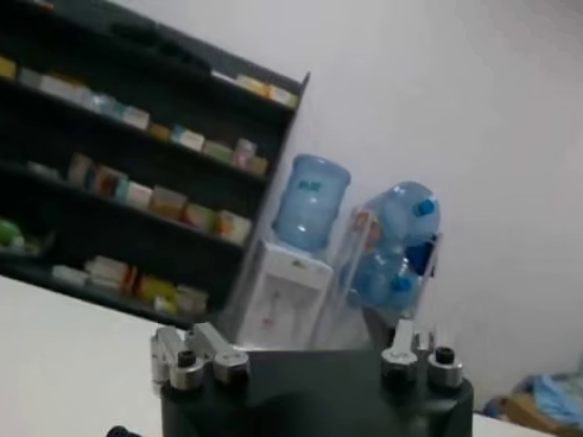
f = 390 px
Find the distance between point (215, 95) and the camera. I'd say 70.8in.
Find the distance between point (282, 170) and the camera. I'd say 77.1in.
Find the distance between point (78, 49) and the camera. I'd say 68.0in.
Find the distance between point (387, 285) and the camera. I'd say 63.6in.
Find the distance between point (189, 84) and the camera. I'd say 69.2in.
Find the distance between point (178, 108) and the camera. I'd say 71.9in.
